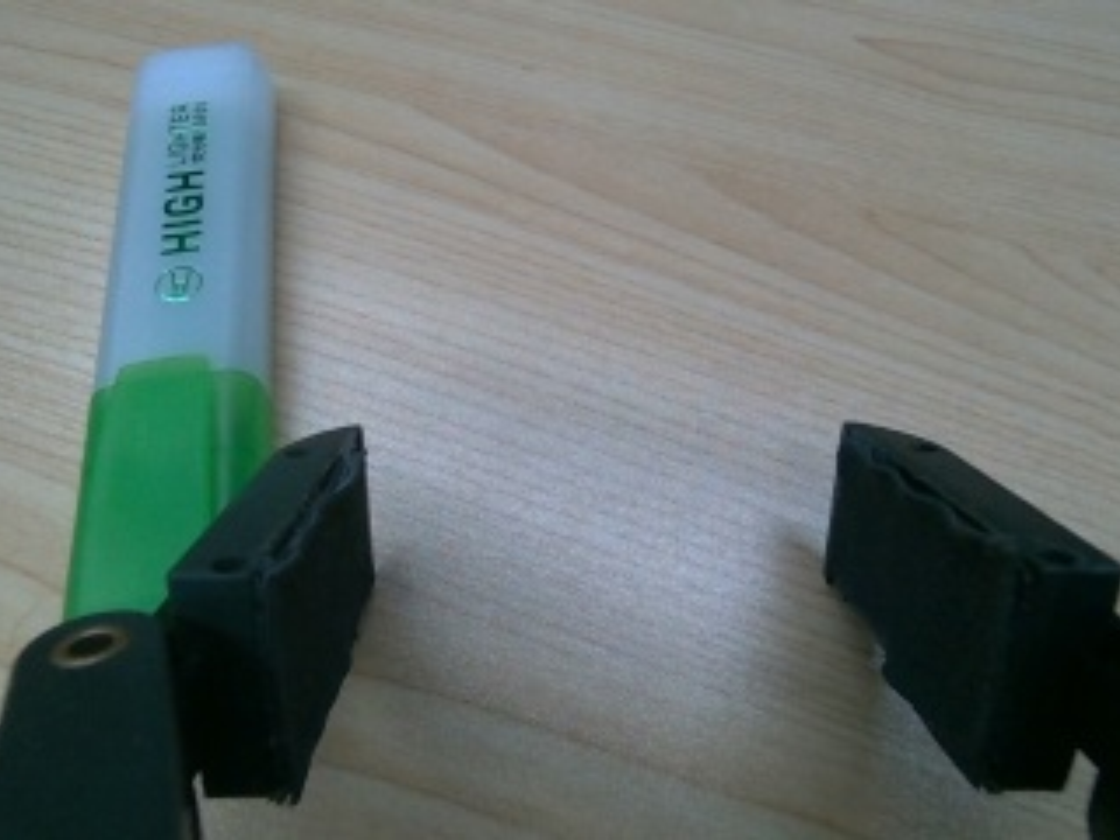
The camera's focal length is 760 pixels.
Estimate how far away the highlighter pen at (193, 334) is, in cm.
11.3
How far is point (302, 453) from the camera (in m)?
0.084
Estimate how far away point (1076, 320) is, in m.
0.132
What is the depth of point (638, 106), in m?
0.160
